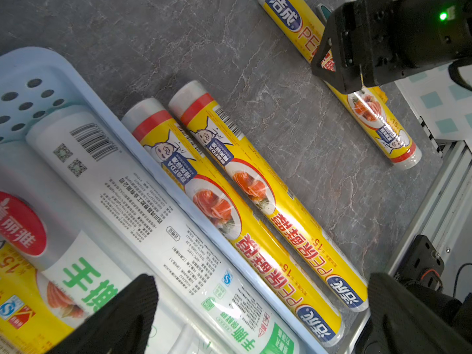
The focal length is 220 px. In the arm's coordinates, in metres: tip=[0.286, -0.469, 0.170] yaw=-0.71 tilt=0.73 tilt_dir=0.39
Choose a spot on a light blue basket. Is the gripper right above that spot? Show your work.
Light blue basket: pixel (22, 92)
Spot straight below the gripper: (210, 244)
Gap right in the picture ≈ -0.125 m
Gap up in the picture ≈ 0.097 m
Picture right, in the arm's axes = (cos(yaw), sin(yaw)) = (cos(-0.71), sin(-0.71)) = (0.758, -0.652)
Picture up, in the arm's axes = (-sin(yaw), cos(yaw)) = (0.652, 0.758)
Move = gap right × picture right + gap up × picture up = -0.125 × (0.758, -0.652) + 0.097 × (0.652, 0.758) = (-0.032, 0.155) m
Goal = tip + move = (0.286, -0.469) + (-0.032, 0.155) = (0.254, -0.314) m
Distance to move = √((-0.032)² + 0.155²) = 0.158 m
Lined up (within 0.02 m)? 0.158 ≥ 0.02, so no
